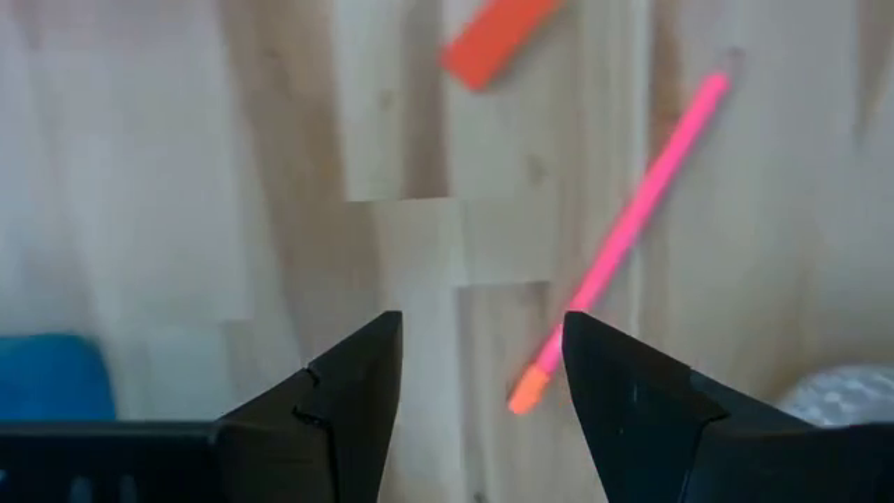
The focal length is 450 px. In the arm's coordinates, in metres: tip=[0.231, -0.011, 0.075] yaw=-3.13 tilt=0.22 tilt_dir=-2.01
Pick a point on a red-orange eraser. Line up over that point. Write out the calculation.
Red-orange eraser: at (497, 34)
Spot straight below the gripper: (453, 267)
Offset right in the image ≈ 0.018 m
Offset up in the image ≈ 0.098 m
Image right, in the arm's axes = (cos(yaw), sin(yaw)) = (cos(-3.13), sin(-3.13)) = (-1.000, -0.012)
Image up, in the arm's axes = (-sin(yaw), cos(yaw)) = (0.012, -1.000)
Move = offset right × image right + offset up × image up = 0.018 × (-1.000, -0.012) + 0.098 × (0.012, -1.000) = (-0.017, -0.098) m
Target = tip + move = (0.231, -0.011) + (-0.017, -0.098) = (0.214, -0.109) m
Distance to move = √((-0.017)² + (-0.098)²) = 0.099 m
Lined up already (within 0.02 m)? 0.099 ≥ 0.02, so no
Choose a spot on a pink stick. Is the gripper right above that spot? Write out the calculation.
Pink stick: at (630, 229)
Spot straight below the gripper: (453, 267)
Offset right in the image ≈ 0.082 m
Offset up in the image ≈ 0.016 m
Image right, in the arm's axes = (cos(yaw), sin(yaw)) = (cos(-3.13), sin(-3.13)) = (-1.000, -0.012)
Image up, in the arm's axes = (-sin(yaw), cos(yaw)) = (0.012, -1.000)
Move = offset right × image right + offset up × image up = 0.082 × (-1.000, -0.012) + 0.016 × (0.012, -1.000) = (-0.082, -0.017) m
Target = tip + move = (0.231, -0.011) + (-0.082, -0.017) = (0.149, -0.028) m
Distance to move = √((-0.082)² + (-0.017)²) = 0.084 m
Lined up (within 0.02 m)? 0.084 ≥ 0.02, so no
